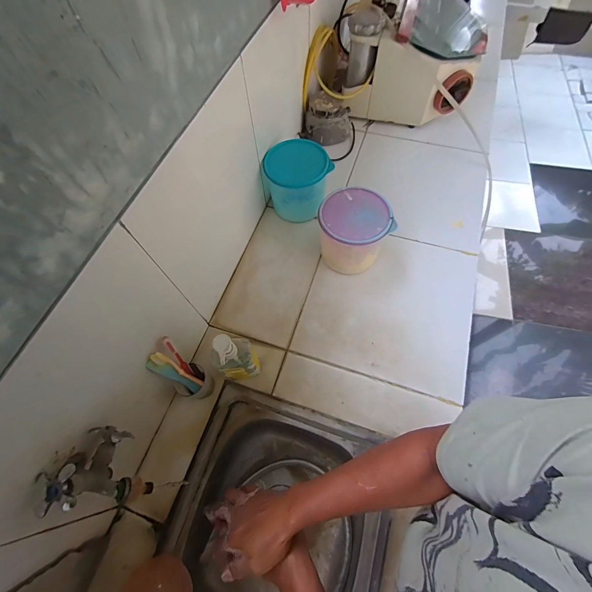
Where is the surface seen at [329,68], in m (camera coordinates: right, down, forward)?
(0.113, -0.756, 1.009)

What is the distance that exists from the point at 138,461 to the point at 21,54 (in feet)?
2.070

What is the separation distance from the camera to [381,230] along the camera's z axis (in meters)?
0.669

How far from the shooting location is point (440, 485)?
378mm

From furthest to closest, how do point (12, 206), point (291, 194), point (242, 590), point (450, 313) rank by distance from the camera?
point (291, 194) > point (450, 313) > point (242, 590) > point (12, 206)

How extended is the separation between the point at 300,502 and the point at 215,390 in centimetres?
31.3

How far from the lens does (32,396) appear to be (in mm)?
357

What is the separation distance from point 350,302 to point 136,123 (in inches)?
21.55

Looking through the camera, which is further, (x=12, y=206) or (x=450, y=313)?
(x=450, y=313)

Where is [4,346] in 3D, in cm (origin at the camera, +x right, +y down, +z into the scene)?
(-29.0, 5.0, 30.2)

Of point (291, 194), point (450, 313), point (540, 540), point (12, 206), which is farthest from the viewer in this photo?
point (291, 194)

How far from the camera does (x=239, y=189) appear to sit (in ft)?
2.774

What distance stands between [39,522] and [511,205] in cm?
245.2

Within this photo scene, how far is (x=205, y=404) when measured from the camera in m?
0.661

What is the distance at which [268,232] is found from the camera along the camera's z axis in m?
0.855

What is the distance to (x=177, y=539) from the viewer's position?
55.3 cm

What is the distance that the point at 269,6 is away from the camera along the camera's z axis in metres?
0.585

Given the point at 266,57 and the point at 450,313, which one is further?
the point at 266,57

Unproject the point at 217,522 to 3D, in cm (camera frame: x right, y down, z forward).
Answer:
(-12.5, 36.2, 48.6)

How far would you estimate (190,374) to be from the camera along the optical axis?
1.983ft

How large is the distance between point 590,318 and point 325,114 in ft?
5.215

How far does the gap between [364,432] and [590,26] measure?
2654 millimetres

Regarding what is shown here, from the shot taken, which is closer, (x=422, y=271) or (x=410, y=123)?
(x=422, y=271)
